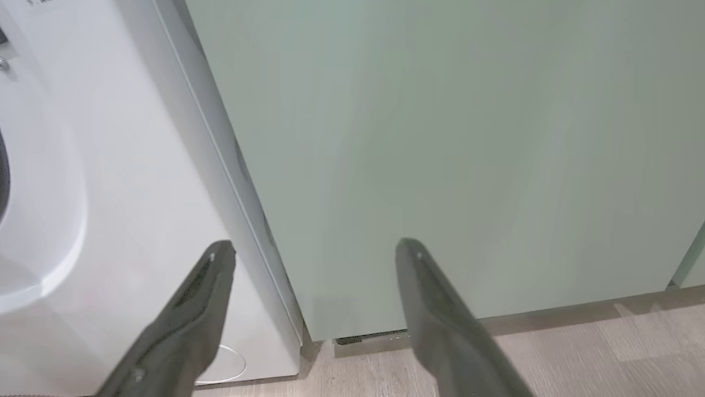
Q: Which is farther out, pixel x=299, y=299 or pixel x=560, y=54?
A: Pixel x=299, y=299
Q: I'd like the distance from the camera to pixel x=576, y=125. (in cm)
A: 33.4 cm
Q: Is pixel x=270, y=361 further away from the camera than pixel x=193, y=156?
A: Yes
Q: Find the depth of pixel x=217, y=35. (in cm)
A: 25.8 cm
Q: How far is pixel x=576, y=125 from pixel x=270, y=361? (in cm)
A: 42.3 cm
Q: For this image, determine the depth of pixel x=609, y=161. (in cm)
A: 36.2 cm
